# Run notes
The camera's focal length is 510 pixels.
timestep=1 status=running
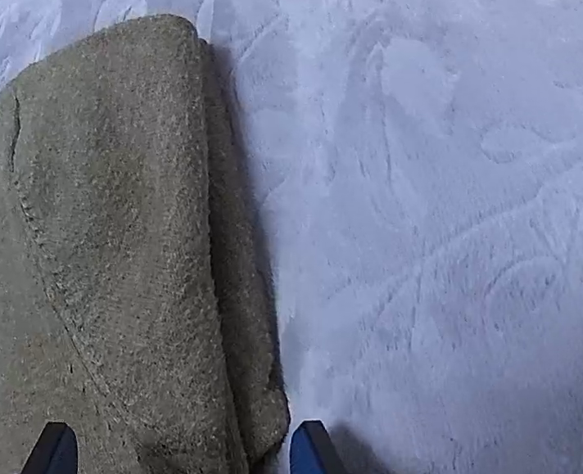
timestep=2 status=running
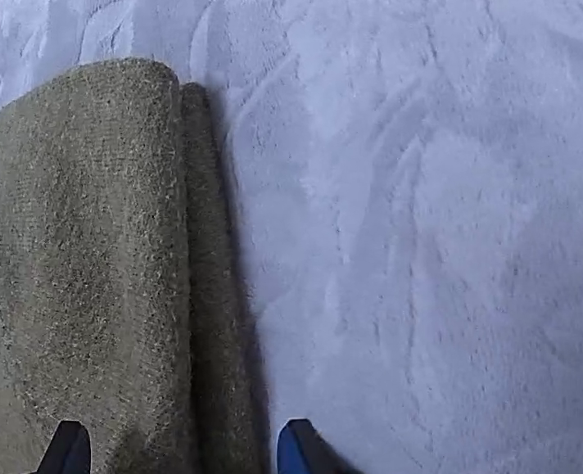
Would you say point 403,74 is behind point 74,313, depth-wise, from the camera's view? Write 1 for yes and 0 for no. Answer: 0
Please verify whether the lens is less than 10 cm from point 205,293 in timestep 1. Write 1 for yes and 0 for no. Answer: 0
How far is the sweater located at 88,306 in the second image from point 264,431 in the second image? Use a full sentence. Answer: In the real scene, the sweater located at 88,306 in the second image and point 264,431 in the second image are separated by 6.0 cm, point to point.
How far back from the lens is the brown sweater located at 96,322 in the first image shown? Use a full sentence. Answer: Measured from the camera, the brown sweater located at 96,322 in the first image shown is 15.3 cm away.
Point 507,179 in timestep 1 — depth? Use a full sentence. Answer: From where the picture was taken, point 507,179 in timestep 1 is about 12.9 cm away.
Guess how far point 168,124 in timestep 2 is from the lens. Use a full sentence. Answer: The estimated depth of point 168,124 in timestep 2 from the camera is 13.3 cm.
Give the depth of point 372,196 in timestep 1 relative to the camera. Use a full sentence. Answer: Point 372,196 in timestep 1 lies at roughly 14.5 cm from the camera.
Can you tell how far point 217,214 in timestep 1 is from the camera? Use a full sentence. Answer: Relative to the camera, point 217,214 in timestep 1 sits at a depth of 15.9 cm.
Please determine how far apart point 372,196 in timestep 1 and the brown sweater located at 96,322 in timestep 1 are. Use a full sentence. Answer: The distance from point 372,196 in timestep 1 to the brown sweater located at 96,322 in timestep 1 is 9.6 cm.
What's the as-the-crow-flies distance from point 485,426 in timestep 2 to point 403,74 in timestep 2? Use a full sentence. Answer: The vector from point 485,426 in timestep 2 to point 403,74 in timestep 2 has a length of 7.7 cm.
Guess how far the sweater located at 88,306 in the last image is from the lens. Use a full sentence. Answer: The image puts the sweater located at 88,306 in the last image at a depth of 13.0 cm.
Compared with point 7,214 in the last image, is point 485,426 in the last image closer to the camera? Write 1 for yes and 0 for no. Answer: 1
